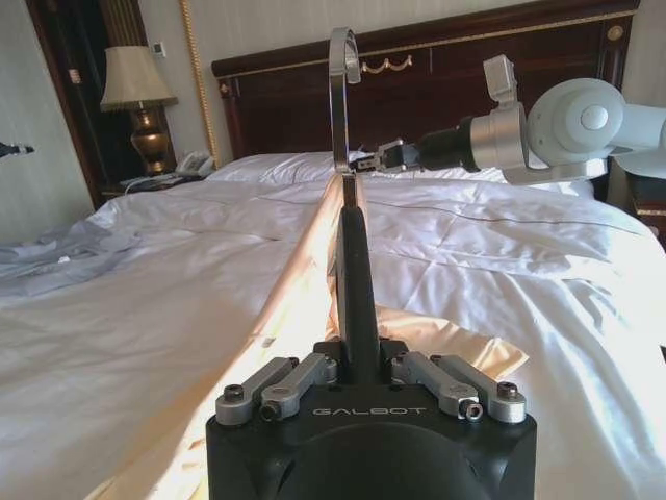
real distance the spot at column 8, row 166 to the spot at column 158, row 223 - 7.9 feet
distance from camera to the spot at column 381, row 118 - 6.4 feet
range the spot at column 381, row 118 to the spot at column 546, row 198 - 3.6 feet
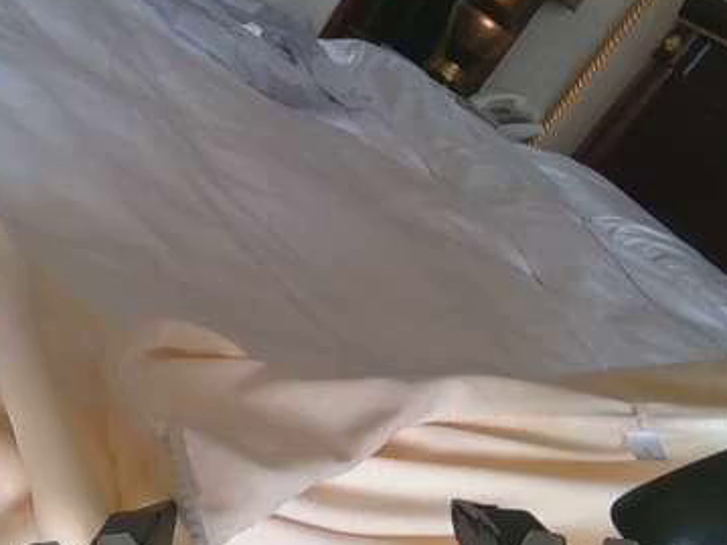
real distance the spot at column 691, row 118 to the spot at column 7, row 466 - 7.4 feet
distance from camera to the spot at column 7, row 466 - 0.7 feet
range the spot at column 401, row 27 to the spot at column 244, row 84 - 9.4 feet
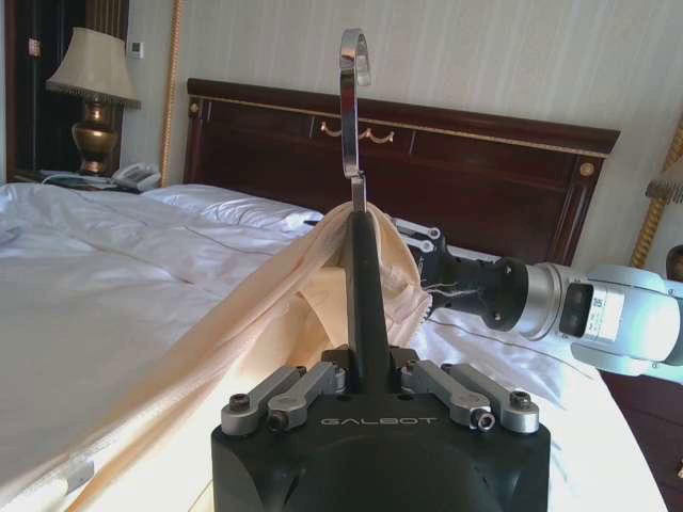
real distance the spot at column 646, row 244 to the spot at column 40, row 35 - 12.5 feet
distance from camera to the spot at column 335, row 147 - 6.2 feet
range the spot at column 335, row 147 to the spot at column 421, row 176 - 1.4 feet
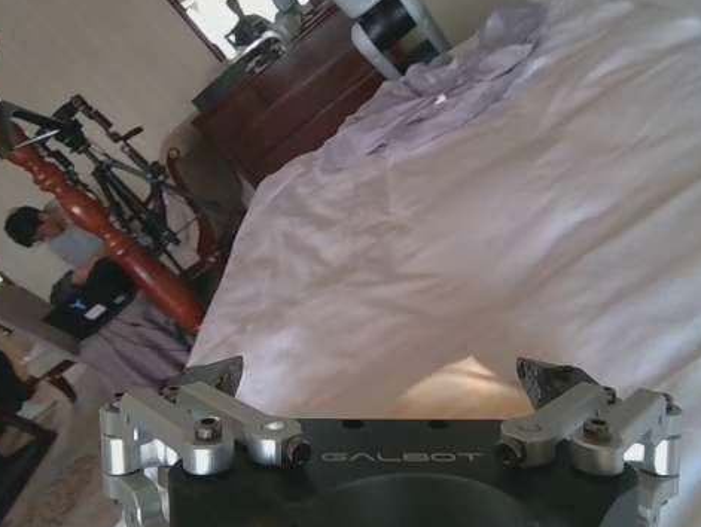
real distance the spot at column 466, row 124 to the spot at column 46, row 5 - 11.0 feet
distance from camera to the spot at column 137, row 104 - 12.2 feet
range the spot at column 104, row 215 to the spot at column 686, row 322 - 4.6 feet
